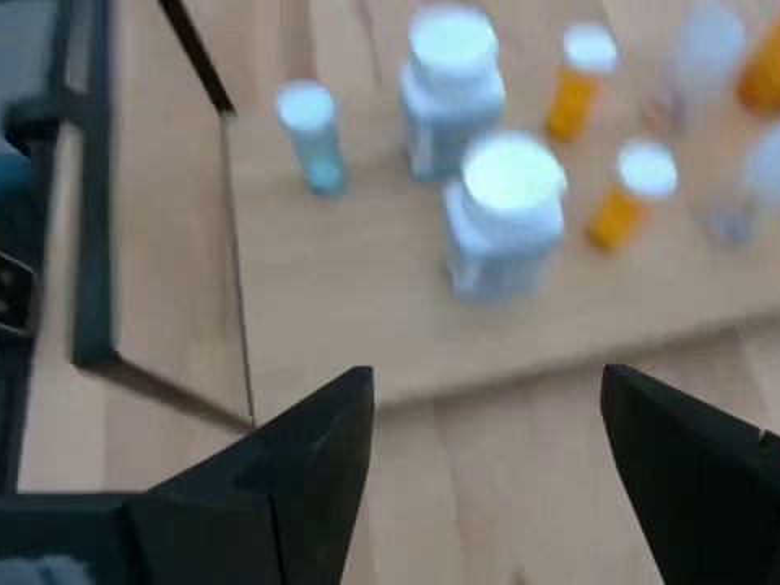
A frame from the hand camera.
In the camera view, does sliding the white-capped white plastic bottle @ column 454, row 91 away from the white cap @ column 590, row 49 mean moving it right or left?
left
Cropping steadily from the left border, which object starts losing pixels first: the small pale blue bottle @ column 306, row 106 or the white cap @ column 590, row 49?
the small pale blue bottle
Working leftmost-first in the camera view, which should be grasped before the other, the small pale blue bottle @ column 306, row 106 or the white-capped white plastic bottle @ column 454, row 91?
the small pale blue bottle
